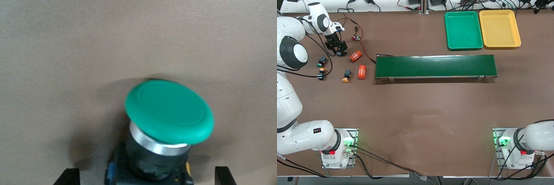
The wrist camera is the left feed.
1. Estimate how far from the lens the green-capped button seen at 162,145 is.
112 mm
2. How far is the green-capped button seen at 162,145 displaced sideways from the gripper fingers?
right: 9 mm
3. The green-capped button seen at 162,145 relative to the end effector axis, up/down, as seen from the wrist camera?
up: 37 mm
